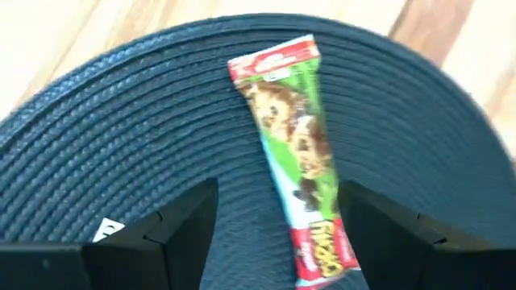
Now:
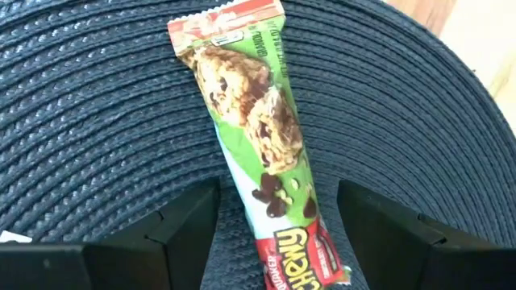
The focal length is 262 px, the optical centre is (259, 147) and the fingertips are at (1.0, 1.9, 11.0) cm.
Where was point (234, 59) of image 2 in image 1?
[282, 92]
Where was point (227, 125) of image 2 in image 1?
[275, 141]
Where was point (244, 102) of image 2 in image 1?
[289, 124]
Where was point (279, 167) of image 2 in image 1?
[314, 173]
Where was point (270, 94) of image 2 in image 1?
[309, 118]
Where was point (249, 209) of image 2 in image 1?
[286, 206]
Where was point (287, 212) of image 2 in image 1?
[319, 208]
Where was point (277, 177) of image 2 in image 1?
[313, 181]
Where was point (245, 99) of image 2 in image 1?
[290, 122]
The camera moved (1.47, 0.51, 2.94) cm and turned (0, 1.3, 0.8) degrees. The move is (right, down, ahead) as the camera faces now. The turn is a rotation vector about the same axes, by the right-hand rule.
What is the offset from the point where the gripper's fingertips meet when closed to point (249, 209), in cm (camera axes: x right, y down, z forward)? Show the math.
Match in image 1: (286, 206)
Lens distortion: small
Without the rotation = (286, 206) rotated by (0, -1.3, -0.8) degrees = (281, 206)
Shift in x = 281 - 249 = 32 px
Pixels from centre = 281 - 259 = 22 px
Depth = (focal length × move right - pixels from centre × move ahead) / shift = (262 × 1.47 - 22 × 2.94) / 32 = (385.14 - 64.68) / 32 = 320.46 / 32 = 10.0 cm
Right of the camera = (x - centre x) × depth / focal length = (249 - 259) × 10.0 / 262 = -0.4 cm
Down from the camera = (y - centre y) × depth / focal length = (209 - 147) × 10.0 / 262 = 2.4 cm
From the fingertips = (right, down, depth) - fingertips = (-0.4, 2.4, 10.0) - (1.0, 1.9, 11.0) = (-1.4, 0.5, -1.0) cm
If I closed now, would that point be between the fingertips? yes
